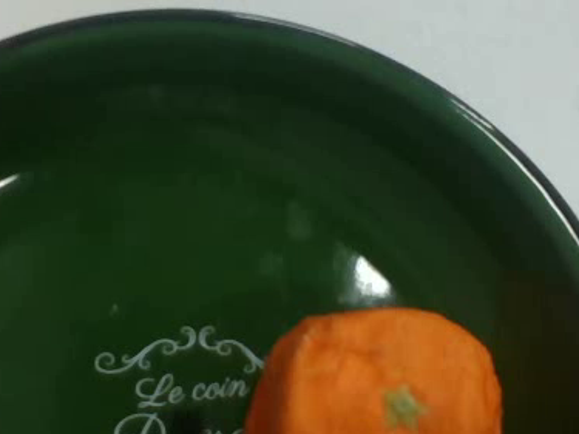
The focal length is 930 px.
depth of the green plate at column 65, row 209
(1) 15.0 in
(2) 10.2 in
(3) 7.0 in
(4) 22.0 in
2
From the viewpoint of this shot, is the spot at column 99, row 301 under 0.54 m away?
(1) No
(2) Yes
2
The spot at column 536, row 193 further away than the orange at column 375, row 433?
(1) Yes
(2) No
1
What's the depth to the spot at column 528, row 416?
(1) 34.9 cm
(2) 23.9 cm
2
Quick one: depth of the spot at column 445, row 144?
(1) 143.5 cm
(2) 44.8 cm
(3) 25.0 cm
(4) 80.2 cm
3
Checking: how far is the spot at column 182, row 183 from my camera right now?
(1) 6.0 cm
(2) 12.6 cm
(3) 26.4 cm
3
